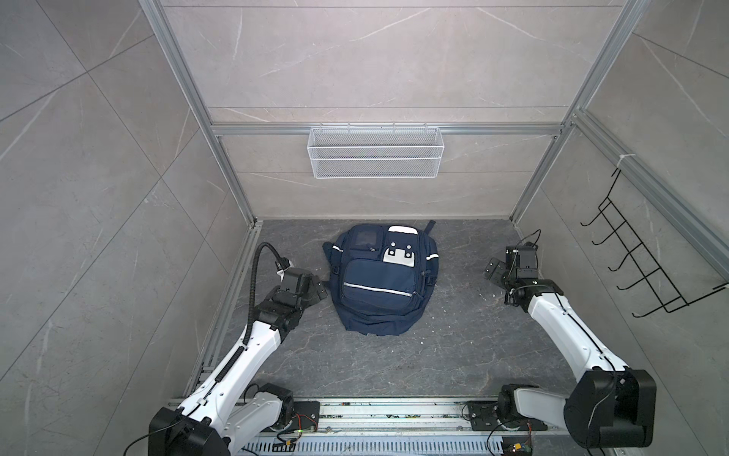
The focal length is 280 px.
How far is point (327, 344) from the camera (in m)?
0.88
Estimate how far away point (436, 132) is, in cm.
93.0
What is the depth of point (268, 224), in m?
1.21
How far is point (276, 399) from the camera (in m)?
0.63
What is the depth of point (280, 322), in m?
0.55
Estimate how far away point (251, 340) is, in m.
0.51
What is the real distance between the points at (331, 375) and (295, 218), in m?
0.69
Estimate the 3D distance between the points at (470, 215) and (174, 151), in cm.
113.1
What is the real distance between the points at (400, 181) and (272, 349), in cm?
79.8
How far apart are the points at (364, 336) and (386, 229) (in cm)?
41.0
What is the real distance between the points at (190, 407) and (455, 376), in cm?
67.8
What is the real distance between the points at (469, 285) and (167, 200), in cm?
100.1
